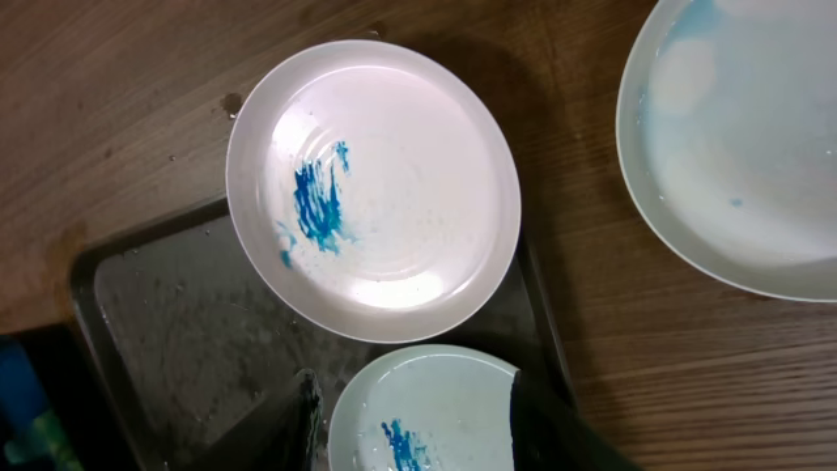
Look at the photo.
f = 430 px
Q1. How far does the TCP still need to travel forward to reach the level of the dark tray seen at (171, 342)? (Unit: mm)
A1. 225 millimeters

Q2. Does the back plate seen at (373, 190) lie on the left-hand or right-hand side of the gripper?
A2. Left

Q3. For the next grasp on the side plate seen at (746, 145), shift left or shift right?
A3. Right

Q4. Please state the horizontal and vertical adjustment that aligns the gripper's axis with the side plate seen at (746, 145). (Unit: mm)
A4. 170 millimeters right, then 23 millimeters up

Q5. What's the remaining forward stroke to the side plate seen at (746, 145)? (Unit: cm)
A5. 14.5 centimeters

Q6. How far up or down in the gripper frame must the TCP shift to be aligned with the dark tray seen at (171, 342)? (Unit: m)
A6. 0.170 meters down

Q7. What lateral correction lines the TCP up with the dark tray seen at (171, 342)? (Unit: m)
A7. 0.215 meters left

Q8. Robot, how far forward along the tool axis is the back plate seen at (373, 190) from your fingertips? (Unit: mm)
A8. 181 millimeters

